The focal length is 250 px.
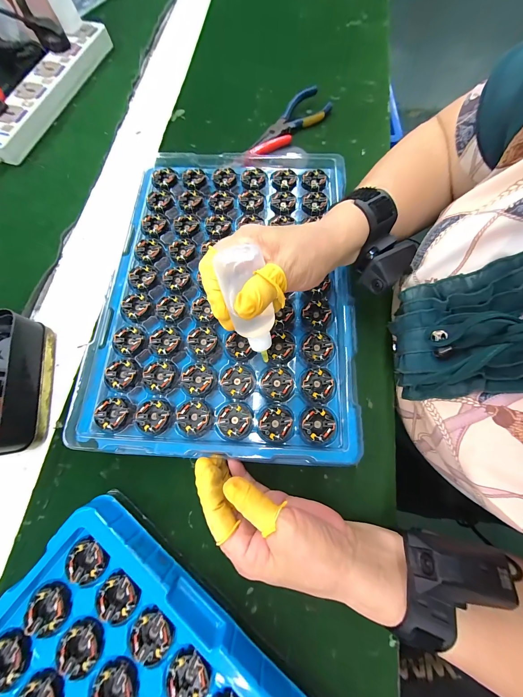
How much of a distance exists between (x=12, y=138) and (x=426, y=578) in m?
0.693

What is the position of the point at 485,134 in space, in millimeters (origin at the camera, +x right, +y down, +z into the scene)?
(173, -165, 195)

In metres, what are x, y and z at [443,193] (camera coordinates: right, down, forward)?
(0.170, -0.145, 0.236)

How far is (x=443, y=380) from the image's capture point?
0.200 metres

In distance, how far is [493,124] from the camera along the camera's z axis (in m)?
0.187

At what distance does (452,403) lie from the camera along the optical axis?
0.196 m

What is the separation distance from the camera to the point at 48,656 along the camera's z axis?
193 mm

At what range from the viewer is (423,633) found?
16.9 cm

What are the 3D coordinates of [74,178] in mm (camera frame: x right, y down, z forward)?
(-287, -261, 389)

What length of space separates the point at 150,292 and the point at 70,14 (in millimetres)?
565

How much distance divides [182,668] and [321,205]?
456 mm

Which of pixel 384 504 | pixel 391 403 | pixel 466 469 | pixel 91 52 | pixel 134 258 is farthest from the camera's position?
pixel 91 52

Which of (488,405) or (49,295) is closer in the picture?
(488,405)

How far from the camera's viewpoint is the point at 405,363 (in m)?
0.229

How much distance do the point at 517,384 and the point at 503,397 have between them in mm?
11

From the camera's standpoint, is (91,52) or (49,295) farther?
(91,52)

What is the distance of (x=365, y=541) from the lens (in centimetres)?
19.9

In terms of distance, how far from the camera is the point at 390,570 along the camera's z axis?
7.22 inches

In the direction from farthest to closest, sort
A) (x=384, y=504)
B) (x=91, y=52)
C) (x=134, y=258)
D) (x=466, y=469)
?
1. (x=91, y=52)
2. (x=134, y=258)
3. (x=384, y=504)
4. (x=466, y=469)

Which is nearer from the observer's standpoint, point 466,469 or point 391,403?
point 466,469

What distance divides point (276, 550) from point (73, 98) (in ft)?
2.302

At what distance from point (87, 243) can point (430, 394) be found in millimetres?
446

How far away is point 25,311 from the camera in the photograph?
0.314m
